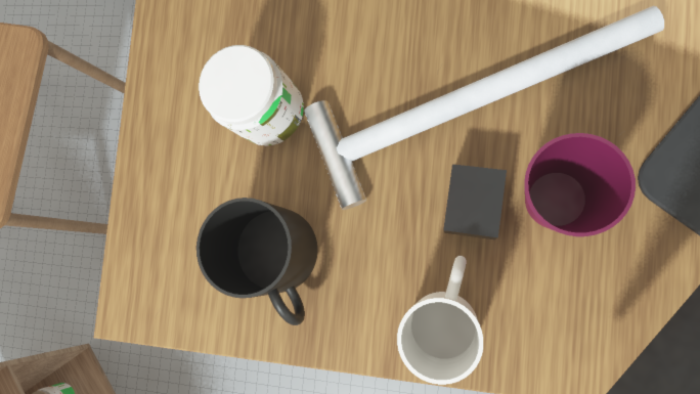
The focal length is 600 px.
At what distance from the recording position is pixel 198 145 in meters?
0.65

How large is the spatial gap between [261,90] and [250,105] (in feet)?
0.06

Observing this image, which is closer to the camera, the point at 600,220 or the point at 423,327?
the point at 600,220

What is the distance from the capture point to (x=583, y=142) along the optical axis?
48.8cm

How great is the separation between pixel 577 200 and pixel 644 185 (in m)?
0.06

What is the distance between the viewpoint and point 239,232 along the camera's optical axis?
0.62 m

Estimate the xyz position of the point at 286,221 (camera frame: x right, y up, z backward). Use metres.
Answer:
(-0.057, -0.022, -0.526)

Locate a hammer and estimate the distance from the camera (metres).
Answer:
(463,100), 0.583 metres

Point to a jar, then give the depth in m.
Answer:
[251, 95], 0.538 m

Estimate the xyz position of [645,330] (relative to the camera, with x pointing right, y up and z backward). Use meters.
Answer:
(0.269, -0.122, -0.556)

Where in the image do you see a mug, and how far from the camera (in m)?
[258,253], 0.624 m

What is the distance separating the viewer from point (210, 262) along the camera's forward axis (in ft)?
1.81

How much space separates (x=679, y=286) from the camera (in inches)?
21.86

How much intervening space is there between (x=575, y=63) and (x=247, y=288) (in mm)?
379

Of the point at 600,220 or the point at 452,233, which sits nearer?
the point at 600,220

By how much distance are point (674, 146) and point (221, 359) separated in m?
1.28

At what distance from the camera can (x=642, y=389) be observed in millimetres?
428

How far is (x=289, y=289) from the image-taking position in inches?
23.13

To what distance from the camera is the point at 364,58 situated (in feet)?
2.07
